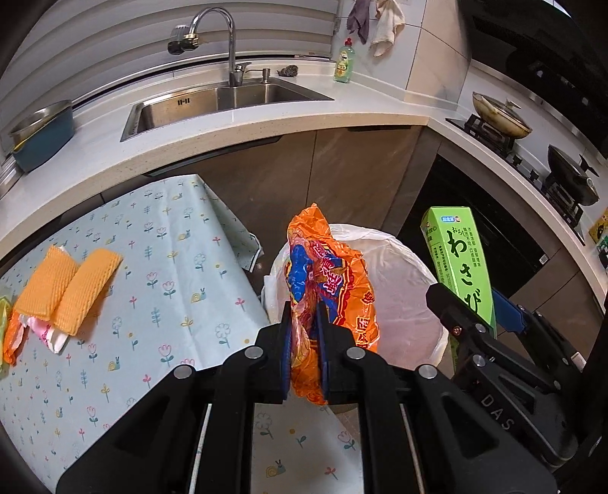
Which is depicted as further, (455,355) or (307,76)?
(307,76)

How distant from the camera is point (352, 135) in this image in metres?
0.595

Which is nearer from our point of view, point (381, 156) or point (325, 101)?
point (325, 101)

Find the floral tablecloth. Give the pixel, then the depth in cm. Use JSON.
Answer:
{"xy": [160, 274], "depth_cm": 24.9}

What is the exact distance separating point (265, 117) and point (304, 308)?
44.3 cm

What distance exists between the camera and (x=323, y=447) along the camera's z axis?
152 millimetres

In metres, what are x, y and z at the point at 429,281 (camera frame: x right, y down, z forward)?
(0.187, 0.051, 0.313)

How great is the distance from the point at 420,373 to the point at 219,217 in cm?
49.8

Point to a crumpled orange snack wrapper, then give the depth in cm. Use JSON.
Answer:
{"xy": [334, 281], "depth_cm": 14.0}

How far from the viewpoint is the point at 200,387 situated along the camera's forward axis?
0.063 meters

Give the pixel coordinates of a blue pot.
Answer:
(42, 137)

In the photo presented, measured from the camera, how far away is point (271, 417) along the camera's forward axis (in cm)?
16.7

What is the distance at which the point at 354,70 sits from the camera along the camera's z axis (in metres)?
0.859

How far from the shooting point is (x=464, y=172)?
2.217 feet

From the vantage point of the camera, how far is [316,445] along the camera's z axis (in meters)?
0.152

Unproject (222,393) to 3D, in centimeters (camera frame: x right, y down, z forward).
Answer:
(-2.4, 4.2, 5.5)

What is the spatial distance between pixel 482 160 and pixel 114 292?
979 mm

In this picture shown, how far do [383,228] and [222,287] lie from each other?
105.9cm

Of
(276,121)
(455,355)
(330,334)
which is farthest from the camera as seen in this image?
(276,121)

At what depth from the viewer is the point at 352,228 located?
1.145ft

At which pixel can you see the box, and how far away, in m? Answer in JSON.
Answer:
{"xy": [460, 262], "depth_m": 0.131}

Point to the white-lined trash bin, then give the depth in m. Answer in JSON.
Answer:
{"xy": [403, 281], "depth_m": 0.361}
